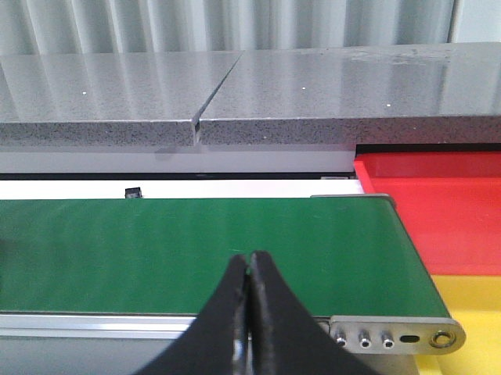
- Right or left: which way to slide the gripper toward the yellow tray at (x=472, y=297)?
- Right
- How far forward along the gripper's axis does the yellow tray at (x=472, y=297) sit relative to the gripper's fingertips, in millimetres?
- Approx. 171 mm
